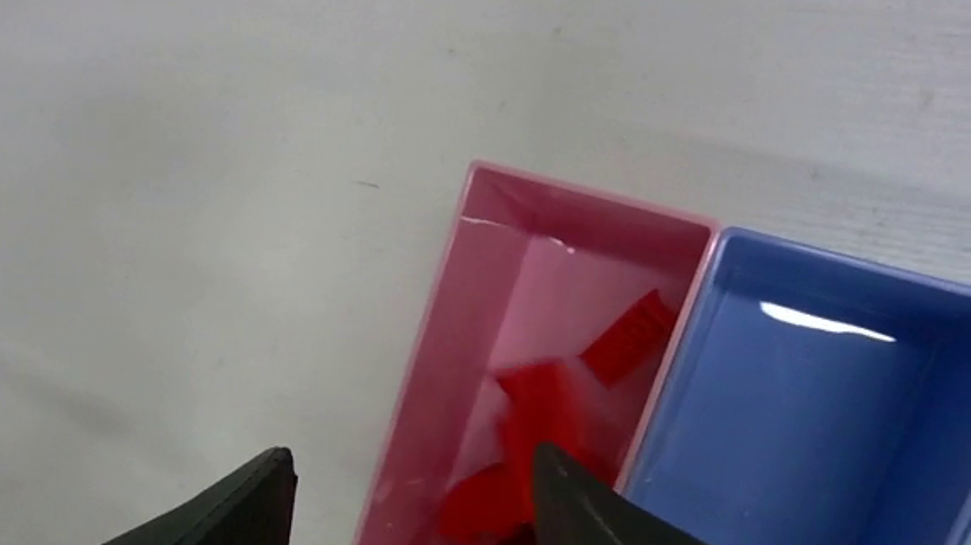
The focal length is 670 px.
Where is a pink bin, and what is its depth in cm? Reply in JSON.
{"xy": [551, 259], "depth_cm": 25.7}
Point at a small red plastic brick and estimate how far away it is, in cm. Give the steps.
Location: (640, 333)
Opposite edges: (592, 372), (668, 308)
Size in pixels = sqrt((668 - 592)**2 + (372 - 308)**2) = 99 px
Actual size ~ 3.5 cm
Depth = focal length * actual size / size in pixels = 670 * 3.5 / 99 = 23.7 cm
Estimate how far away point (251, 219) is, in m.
0.32
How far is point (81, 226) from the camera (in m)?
0.36
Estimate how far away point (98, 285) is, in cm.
36.0
